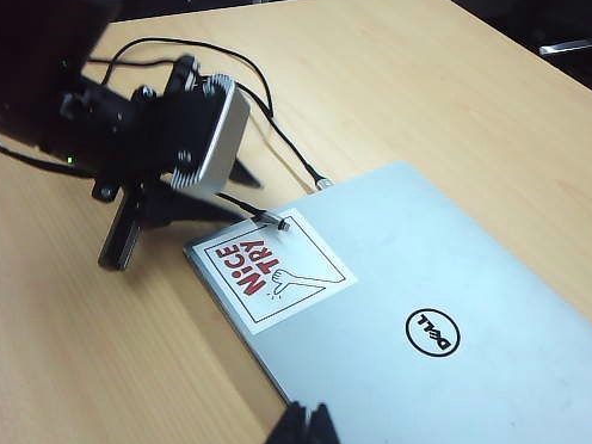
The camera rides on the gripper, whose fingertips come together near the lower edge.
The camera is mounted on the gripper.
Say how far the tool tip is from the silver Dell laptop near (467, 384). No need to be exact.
Close to 29cm.
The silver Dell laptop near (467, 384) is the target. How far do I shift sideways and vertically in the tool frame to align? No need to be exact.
Move 8cm right and 21cm down.
